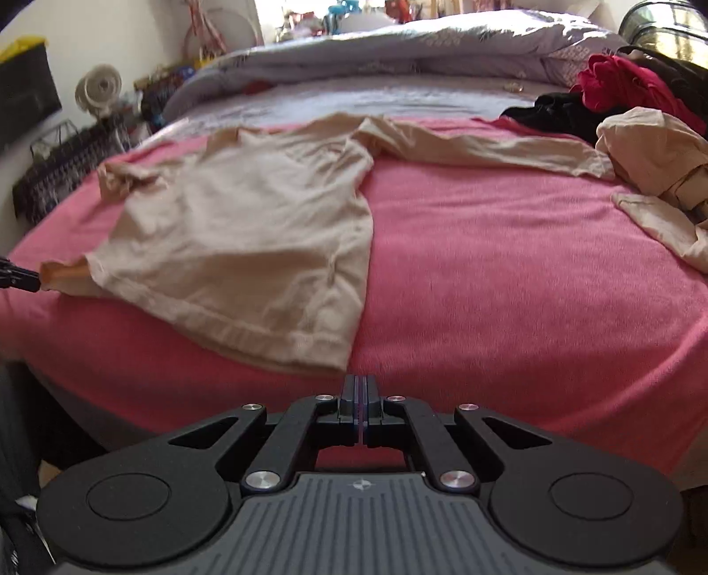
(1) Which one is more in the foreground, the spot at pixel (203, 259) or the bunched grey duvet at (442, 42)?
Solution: spot at pixel (203, 259)
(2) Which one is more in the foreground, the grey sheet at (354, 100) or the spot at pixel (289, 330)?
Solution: spot at pixel (289, 330)
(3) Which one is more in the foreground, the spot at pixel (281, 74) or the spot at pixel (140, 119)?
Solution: spot at pixel (281, 74)
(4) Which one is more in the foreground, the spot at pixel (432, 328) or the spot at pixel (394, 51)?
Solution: spot at pixel (432, 328)
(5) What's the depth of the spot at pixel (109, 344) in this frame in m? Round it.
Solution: 0.24
